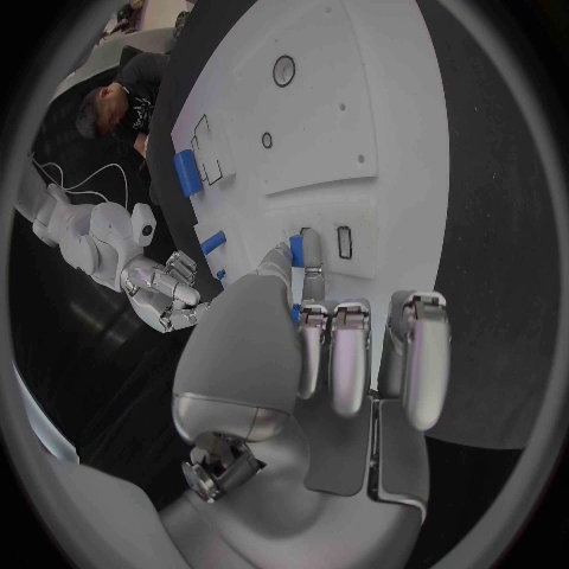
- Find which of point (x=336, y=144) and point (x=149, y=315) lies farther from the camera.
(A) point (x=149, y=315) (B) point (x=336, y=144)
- A
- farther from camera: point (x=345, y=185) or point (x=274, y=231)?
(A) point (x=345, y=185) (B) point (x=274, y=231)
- B
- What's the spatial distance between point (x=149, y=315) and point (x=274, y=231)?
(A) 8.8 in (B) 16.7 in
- A
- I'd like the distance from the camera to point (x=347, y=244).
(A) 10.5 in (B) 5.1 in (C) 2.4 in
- B
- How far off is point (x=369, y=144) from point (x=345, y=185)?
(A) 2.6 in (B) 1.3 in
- B
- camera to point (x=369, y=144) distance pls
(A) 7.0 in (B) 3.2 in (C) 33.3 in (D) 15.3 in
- B
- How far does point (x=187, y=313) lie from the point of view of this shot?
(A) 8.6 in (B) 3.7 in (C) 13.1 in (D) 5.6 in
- A
